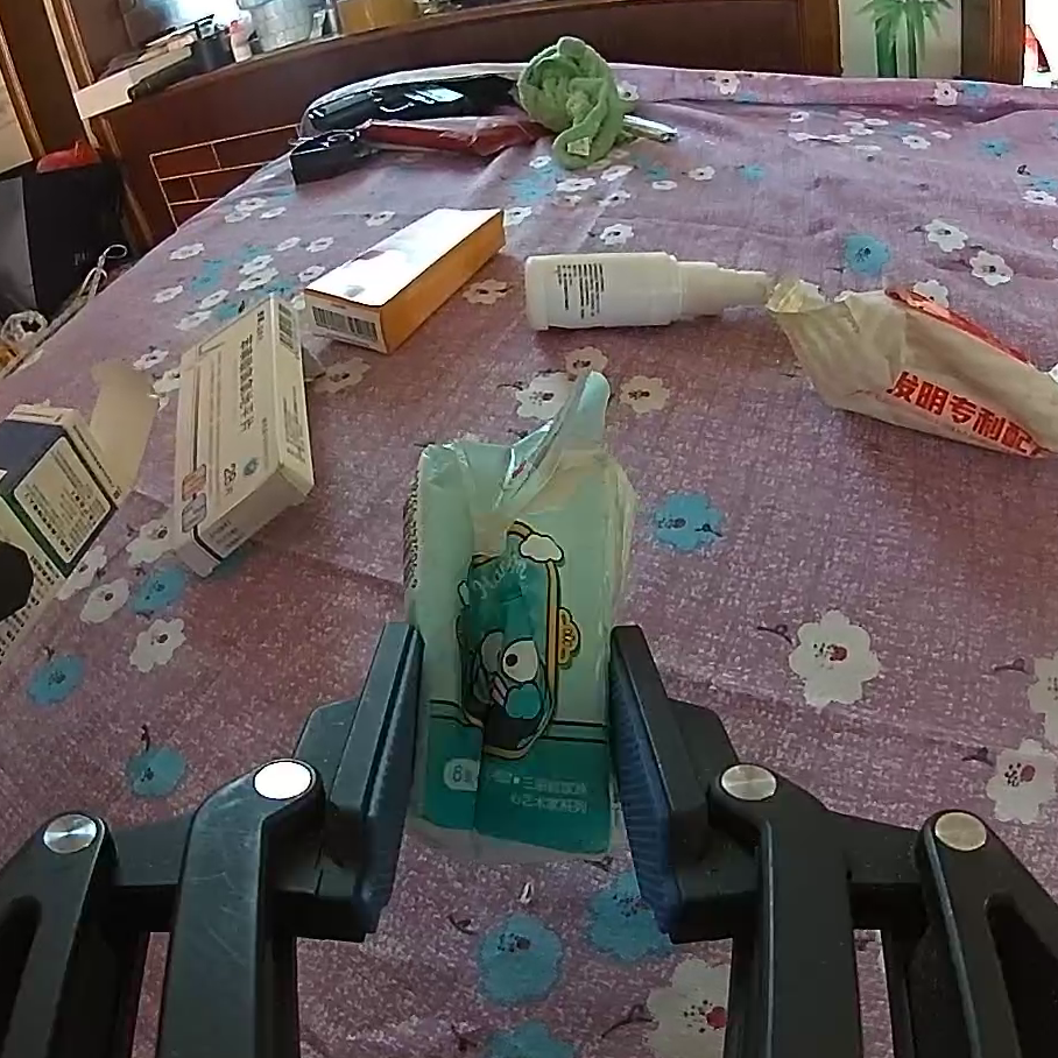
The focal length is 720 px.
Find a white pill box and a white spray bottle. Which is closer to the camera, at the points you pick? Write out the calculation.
White pill box: pixel (246, 435), depth ≈ 22.3 cm
White spray bottle: pixel (636, 289), depth ≈ 27.0 cm
Compare the depths: 22.3 < 27.0
Closer to the camera: white pill box
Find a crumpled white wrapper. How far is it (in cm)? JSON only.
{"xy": [939, 371], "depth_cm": 18.8}
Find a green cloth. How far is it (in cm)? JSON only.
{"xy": [578, 97], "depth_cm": 47.0}
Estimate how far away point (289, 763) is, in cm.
7.9
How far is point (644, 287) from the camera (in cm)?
27.0
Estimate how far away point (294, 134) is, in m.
0.967
